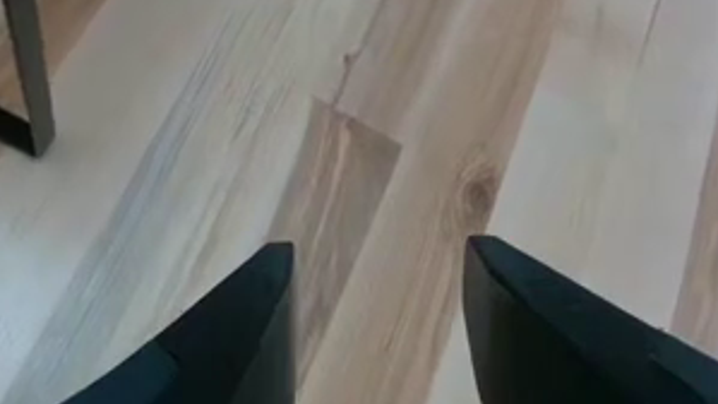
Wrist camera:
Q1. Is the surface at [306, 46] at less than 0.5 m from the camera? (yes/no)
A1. Yes

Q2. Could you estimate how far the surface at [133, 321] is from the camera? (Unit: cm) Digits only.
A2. 26.6

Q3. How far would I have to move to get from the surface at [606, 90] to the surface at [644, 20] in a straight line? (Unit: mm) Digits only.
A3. 49

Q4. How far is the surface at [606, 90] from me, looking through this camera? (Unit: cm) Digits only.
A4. 36.0

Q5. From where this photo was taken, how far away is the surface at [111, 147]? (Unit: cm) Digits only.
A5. 28.0

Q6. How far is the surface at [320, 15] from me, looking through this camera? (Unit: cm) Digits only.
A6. 32.5

